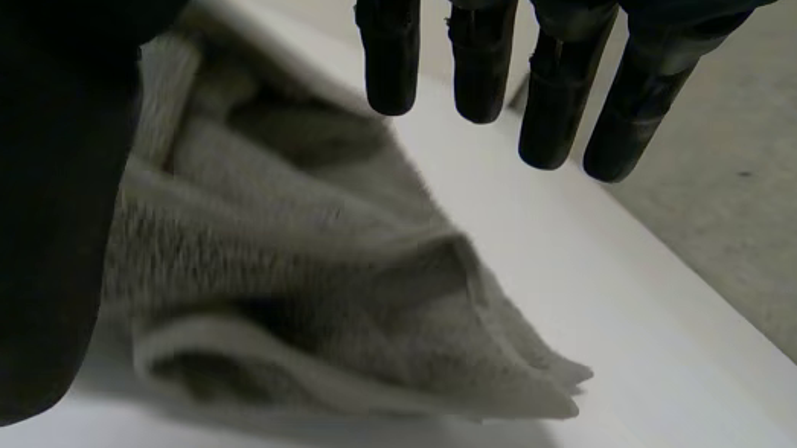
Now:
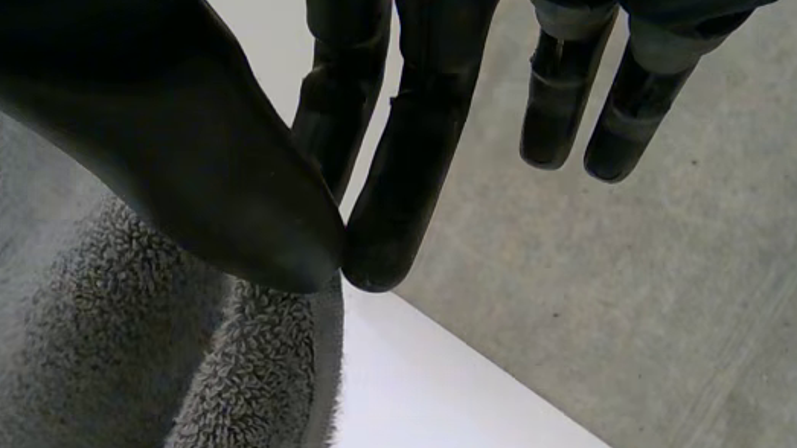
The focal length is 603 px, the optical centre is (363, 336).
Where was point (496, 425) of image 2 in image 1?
[643, 281]
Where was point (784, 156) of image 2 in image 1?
out of view
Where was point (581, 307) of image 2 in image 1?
[785, 165]
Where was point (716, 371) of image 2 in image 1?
out of view
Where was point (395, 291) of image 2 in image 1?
hidden
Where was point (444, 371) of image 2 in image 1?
[587, 212]
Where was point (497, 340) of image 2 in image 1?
[654, 197]
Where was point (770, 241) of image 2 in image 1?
out of view
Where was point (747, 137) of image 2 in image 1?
out of view
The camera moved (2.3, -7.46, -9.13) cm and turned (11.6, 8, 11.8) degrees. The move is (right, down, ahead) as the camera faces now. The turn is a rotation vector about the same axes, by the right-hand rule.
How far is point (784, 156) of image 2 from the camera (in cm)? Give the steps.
In image 1: out of view, so can't triangulate
Depth by eye ≈ 57.2 cm
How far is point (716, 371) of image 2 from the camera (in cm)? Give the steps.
In image 1: out of view, so can't triangulate
Depth by eye ≈ 61.0 cm
